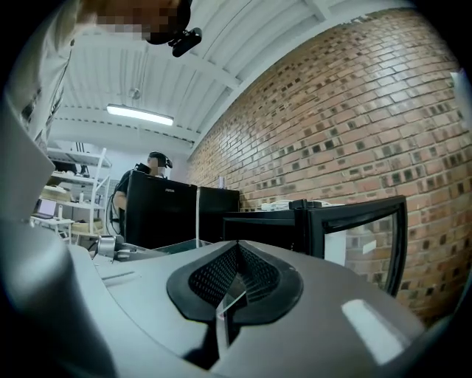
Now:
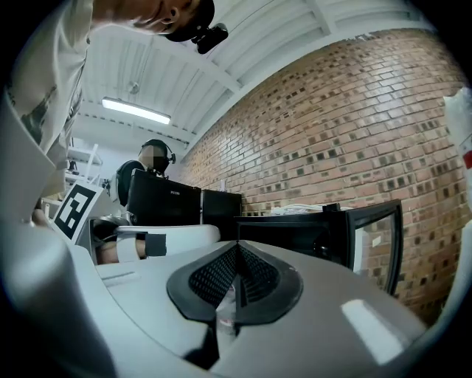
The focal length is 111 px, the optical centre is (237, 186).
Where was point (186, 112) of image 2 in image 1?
[188, 112]
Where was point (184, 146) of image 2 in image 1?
[190, 145]
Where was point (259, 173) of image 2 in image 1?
[256, 169]
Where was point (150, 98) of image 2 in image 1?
[152, 101]
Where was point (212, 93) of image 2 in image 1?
[212, 92]
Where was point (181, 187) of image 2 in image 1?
[177, 185]
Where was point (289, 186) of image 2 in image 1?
[284, 181]
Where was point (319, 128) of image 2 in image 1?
[315, 118]
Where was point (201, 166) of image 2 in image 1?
[205, 164]
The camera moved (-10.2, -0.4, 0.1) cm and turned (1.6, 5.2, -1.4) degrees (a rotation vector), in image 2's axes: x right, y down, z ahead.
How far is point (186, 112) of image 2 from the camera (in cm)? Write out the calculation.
Same point in image 1: (188, 112)
Lens distortion: too large to triangulate
Depth by eye ≈ 186.5 cm
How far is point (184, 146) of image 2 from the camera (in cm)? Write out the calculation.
Same point in image 1: (190, 145)
Lens distortion: small
Corrected for the turn = (190, 145) rotated by (-1.6, -5.2, 1.4) degrees = (179, 145)
Parallax in x = 179 - 184 = -5 px, too small to triangulate
Depth by eye ≈ 276.4 cm
